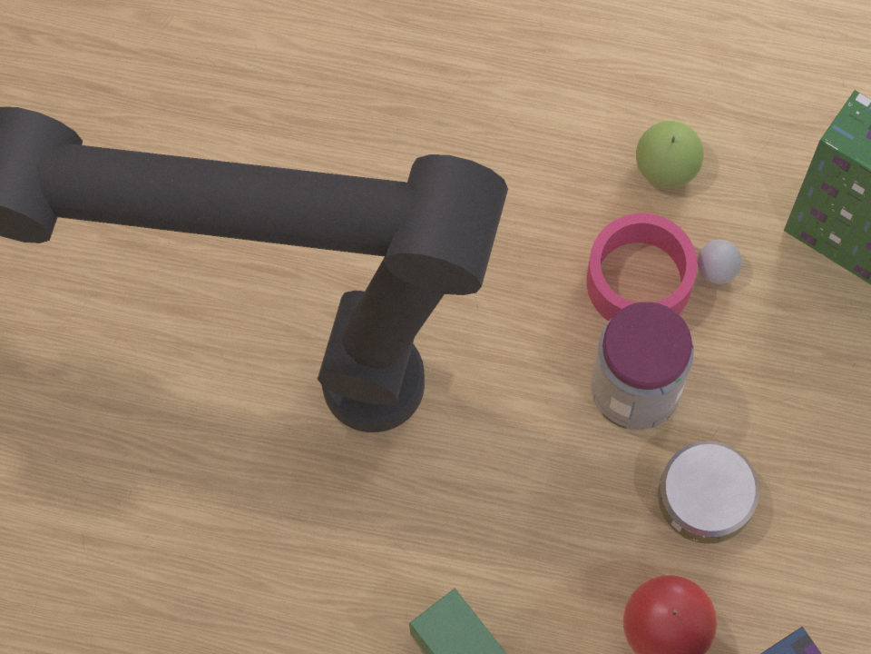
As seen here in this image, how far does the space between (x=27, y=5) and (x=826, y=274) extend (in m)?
0.79

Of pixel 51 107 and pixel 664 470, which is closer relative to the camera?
pixel 664 470

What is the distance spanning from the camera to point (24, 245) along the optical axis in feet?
6.25

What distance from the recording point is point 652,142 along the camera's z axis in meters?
1.88

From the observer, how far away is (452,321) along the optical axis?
1878 mm

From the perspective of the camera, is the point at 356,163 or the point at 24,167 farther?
the point at 356,163

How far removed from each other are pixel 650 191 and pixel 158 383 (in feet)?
1.58

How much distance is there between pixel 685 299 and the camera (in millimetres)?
1846

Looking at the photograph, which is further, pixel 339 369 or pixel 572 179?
pixel 572 179

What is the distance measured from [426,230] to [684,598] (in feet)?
1.55

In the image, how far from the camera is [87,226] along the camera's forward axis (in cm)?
191.1

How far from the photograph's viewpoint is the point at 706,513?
178.1 cm

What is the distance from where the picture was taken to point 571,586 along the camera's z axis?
5.898 ft

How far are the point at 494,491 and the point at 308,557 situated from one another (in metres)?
0.17

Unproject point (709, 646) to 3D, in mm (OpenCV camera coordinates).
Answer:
(229, 266, 1736)

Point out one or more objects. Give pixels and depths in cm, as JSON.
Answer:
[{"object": "jar", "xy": [641, 365], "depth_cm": 172.8}, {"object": "can", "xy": [708, 492], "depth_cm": 178.7}]

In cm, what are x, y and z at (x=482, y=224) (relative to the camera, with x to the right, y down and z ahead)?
(3.2, -7.0, 142.6)

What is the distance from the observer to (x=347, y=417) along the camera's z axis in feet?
5.96
